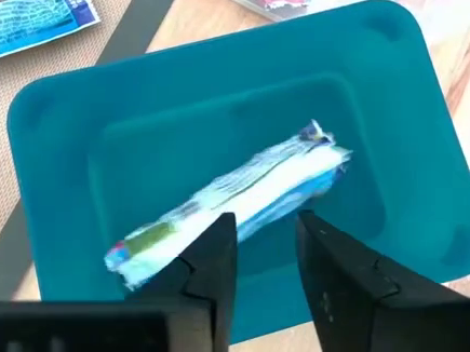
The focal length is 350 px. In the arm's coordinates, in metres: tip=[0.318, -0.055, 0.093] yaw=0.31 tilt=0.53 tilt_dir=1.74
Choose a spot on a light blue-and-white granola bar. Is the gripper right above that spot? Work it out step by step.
Light blue-and-white granola bar: pixel (228, 201)
Spot straight below the gripper: (240, 222)
Gap right in the image ≈ -0.007 m
Gap up in the image ≈ 0.012 m
Image right, in the arm's axes = (cos(yaw), sin(yaw)) = (cos(0.31), sin(0.31)) = (0.952, 0.305)
Image up, in the arm's axes = (-sin(yaw), cos(yaw)) = (-0.305, 0.952)
Move = gap right × image right + gap up × image up = -0.007 × (0.952, 0.305) + 0.012 × (-0.305, 0.952) = (-0.010, 0.009) m
Goal = tip + move = (0.318, -0.055) + (-0.010, 0.009) = (0.308, -0.046) m
Distance to move = √((-0.010)² + 0.009²) = 0.013 m
Lined up (within 0.02 m)? 0.013 < 0.02, so yes
